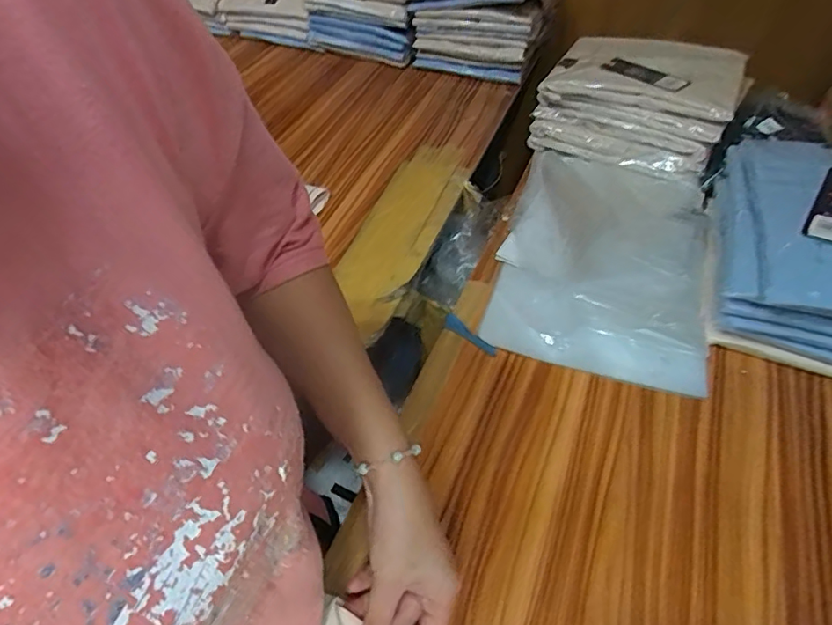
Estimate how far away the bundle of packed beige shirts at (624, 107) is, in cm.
79.9
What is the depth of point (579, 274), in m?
0.559
